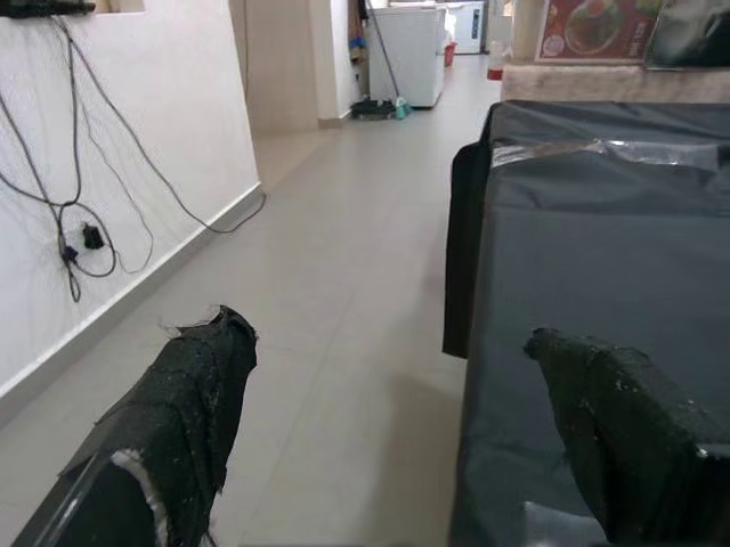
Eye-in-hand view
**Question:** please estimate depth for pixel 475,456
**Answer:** Roughly 0.154 m from the viewpoint.

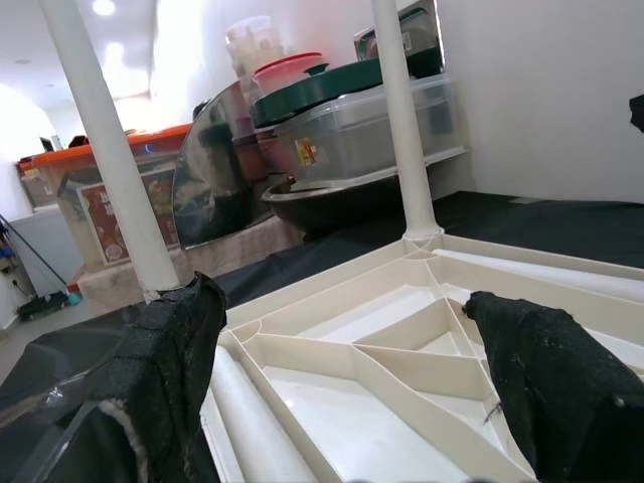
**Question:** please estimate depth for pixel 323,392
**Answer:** Roughly 0.327 m from the viewpoint.

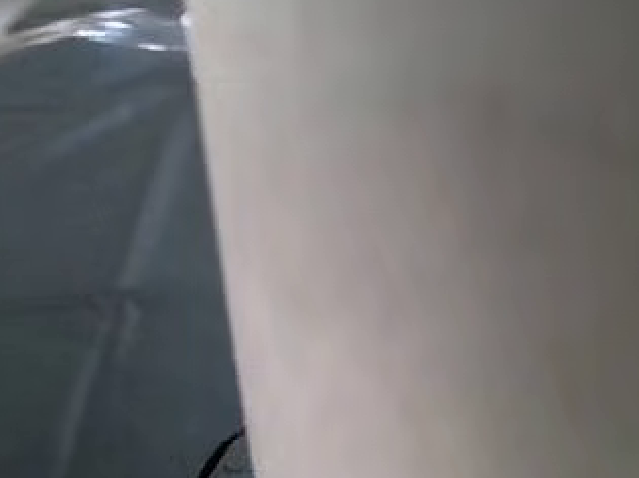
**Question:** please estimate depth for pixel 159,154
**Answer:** Roughly 0.454 m from the viewpoint.

